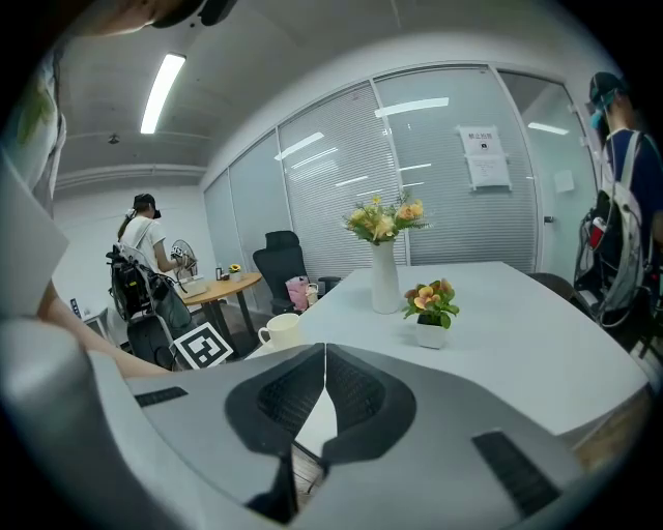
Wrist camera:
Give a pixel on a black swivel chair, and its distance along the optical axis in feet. (278, 271), 4.3 feet
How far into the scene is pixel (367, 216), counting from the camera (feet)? 1.3
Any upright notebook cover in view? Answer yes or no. No.
